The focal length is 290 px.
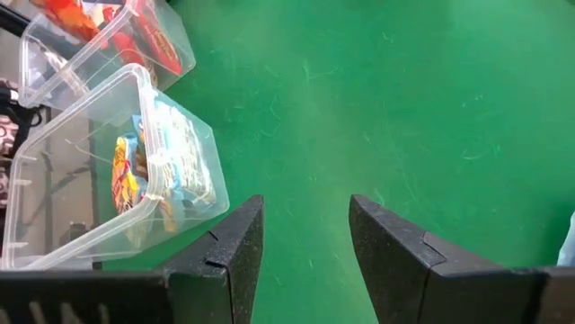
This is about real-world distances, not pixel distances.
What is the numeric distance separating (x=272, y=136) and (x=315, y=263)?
17.4 cm

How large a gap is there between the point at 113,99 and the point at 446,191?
1.339ft

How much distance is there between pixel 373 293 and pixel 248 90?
396 mm

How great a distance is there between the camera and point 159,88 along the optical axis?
0.536 meters

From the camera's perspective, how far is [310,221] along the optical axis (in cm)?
34.7

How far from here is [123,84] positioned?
1.161 ft

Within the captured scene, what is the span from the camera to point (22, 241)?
1.255 ft

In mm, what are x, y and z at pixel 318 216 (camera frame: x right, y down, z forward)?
(38, 64, 344)

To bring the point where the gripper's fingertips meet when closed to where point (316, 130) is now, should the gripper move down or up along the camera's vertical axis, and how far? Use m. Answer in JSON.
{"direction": "up", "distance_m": 0.058}

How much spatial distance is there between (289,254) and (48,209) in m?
0.377

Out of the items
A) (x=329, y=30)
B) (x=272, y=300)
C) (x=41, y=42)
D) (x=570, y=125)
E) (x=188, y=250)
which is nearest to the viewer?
(x=188, y=250)

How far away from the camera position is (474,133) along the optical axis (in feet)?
0.968

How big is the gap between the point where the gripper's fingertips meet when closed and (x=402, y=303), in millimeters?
45

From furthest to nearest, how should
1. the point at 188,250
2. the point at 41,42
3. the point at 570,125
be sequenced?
1. the point at 41,42
2. the point at 570,125
3. the point at 188,250

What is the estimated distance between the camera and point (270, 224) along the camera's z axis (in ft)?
1.210

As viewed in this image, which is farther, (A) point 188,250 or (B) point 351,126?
(B) point 351,126

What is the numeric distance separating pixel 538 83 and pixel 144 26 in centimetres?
50.3

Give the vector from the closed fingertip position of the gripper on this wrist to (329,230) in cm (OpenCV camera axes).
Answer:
(3.9, 6.0, 22.5)

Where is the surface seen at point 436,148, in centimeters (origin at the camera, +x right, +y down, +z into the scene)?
(15.9, -1.5, 30.8)

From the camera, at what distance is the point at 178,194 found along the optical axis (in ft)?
1.062

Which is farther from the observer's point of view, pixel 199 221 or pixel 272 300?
pixel 199 221

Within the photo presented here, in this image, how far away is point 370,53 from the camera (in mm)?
370

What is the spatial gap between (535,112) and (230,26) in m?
0.445

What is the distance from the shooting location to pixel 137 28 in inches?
17.03

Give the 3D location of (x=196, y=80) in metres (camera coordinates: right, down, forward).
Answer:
(-0.156, -0.141, 0.506)

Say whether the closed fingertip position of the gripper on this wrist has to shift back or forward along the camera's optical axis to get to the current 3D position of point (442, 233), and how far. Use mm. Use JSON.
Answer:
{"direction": "forward", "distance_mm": 176}

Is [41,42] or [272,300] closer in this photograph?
[272,300]
